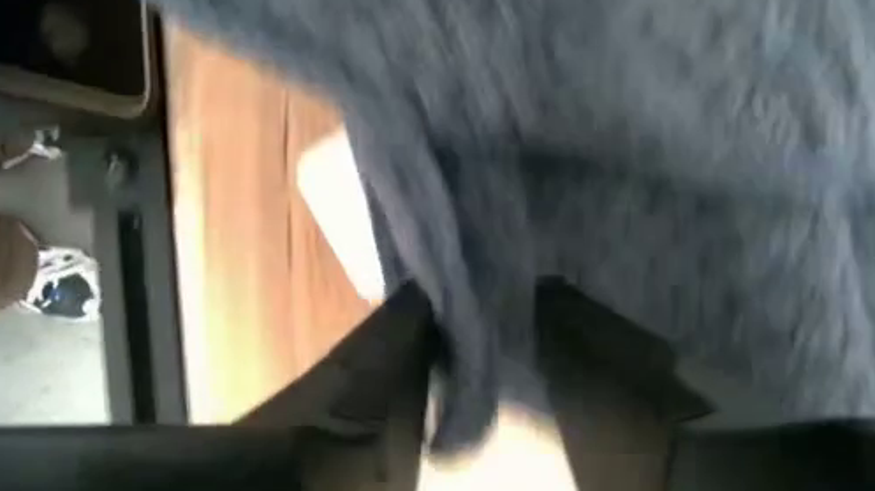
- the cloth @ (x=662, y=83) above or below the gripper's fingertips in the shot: Above
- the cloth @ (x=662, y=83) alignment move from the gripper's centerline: Right 34 mm / up 39 mm
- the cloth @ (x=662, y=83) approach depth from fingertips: 23 mm
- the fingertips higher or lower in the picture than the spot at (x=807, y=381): Higher
